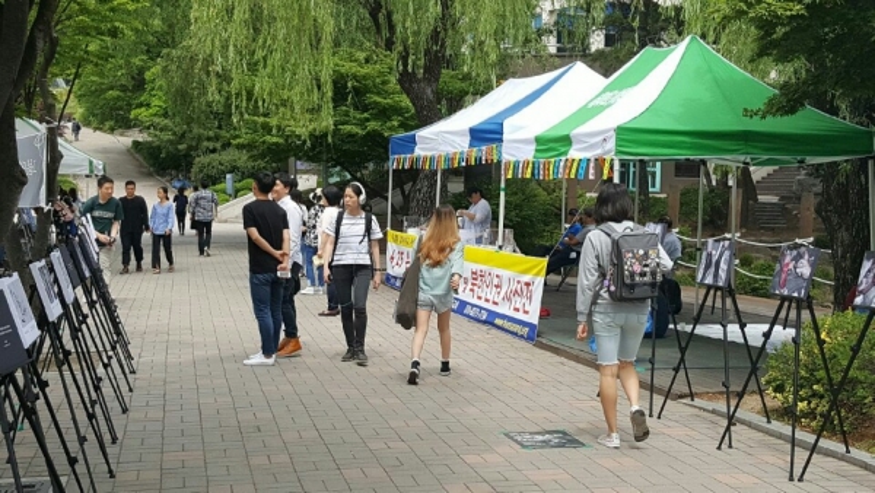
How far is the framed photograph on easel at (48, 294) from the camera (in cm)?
663.7
